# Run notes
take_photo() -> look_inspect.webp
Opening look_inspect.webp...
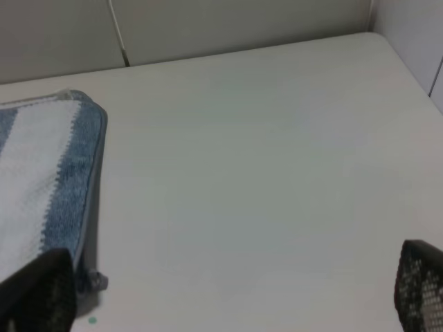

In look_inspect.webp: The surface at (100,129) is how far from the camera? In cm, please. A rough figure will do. About 57 centimetres from the camera.
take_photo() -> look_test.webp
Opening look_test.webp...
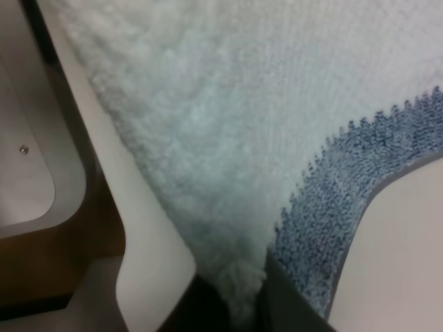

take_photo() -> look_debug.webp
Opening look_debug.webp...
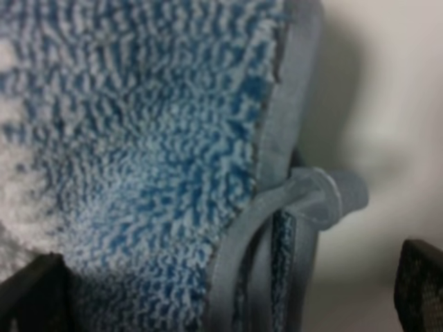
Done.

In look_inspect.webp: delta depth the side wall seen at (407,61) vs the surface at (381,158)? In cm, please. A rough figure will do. Roughly 11 centimetres.
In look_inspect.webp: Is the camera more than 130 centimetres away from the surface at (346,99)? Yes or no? No
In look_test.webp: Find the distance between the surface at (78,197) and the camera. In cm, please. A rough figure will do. The depth is 27 centimetres.
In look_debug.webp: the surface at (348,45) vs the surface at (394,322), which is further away The surface at (394,322), I'd say.
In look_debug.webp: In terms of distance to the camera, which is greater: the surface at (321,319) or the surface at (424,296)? The surface at (321,319) is the more distant one.
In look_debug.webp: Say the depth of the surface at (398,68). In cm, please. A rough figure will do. Approximately 10 centimetres.
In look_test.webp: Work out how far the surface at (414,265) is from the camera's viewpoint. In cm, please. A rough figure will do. Close to 28 centimetres.
